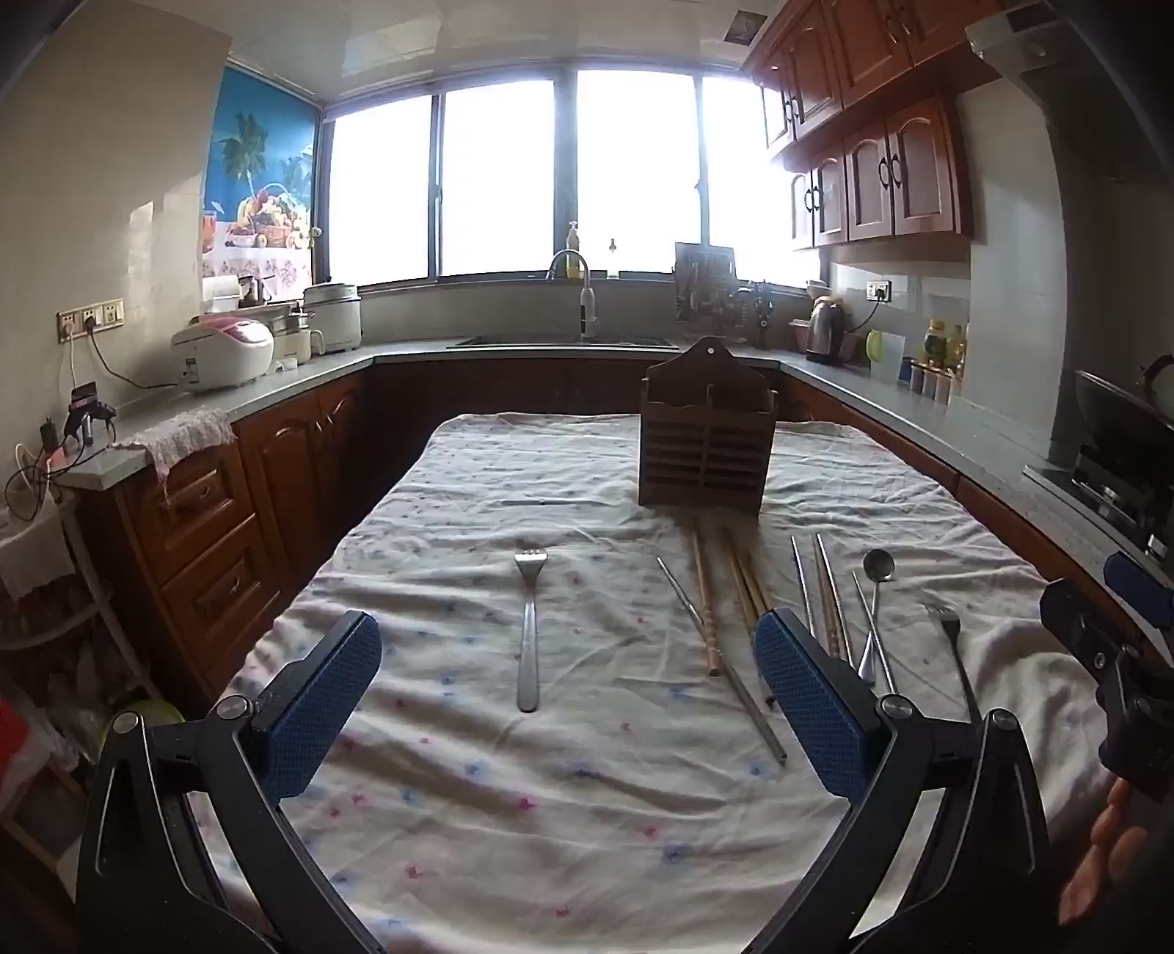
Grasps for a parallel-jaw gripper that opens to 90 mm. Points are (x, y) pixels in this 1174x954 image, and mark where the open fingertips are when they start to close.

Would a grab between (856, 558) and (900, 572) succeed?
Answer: Yes

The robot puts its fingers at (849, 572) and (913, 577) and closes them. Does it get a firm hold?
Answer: No

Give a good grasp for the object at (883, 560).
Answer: [[845, 561], [907, 567]]

